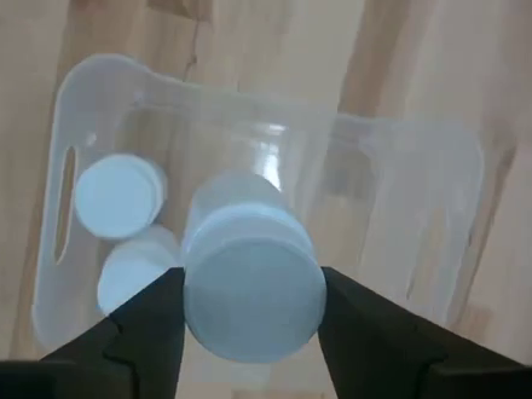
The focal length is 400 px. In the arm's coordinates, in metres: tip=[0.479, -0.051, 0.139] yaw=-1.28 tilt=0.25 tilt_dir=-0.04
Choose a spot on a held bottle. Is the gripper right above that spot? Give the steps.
Held bottle: at (250, 285)
Spot straight below the gripper: (249, 283)
Error right in the picture ≈ -0.002 m
Error up in the picture ≈ 0.004 m
Picture right, in the arm's axes = (cos(yaw), sin(yaw)) = (cos(-1.28), sin(-1.28)) = (0.287, -0.958)
Picture up, in the arm's axes = (-sin(yaw), cos(yaw)) = (0.958, 0.287)
Move = error right * picture right + error up * picture up = -0.002 * (0.287, -0.958) + 0.004 * (0.958, 0.287) = (0.003, 0.003) m
Goal = tip + move = (0.479, -0.051) + (0.003, 0.003) = (0.482, -0.048) m
Length of the move = sqrt(0.003^2 + 0.003^2) = 0.004 m
Lined up (within 0.02 m)? 0.004 < 0.02, so yes
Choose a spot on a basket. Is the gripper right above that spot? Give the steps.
Basket: at (454, 225)
Spot straight below the gripper: (249, 283)
Error right in the picture ≈ 0.172 m
Error up in the picture ≈ -0.007 m (measured in the arm's xy plane; from this camera angle, the point appears above the landing spot)
Picture right, in the arm's axes = (cos(yaw), sin(yaw)) = (cos(-1.28), sin(-1.28)) = (0.287, -0.958)
Picture up, in the arm's axes = (-sin(yaw), cos(yaw)) = (0.958, 0.287)
Move = error right * picture right + error up * picture up = 0.172 * (0.287, -0.958) + (-0.007) * (0.958, 0.287) = (0.043, -0.167) m
Goal = tip + move = (0.479, -0.051) + (0.043, -0.167) = (0.522, -0.218) m
Length of the move = sqrt(0.043^2 + (-0.167)^2) = 0.172 m
Lined up (within 0.02 m)? 0.172 >= 0.02, so no
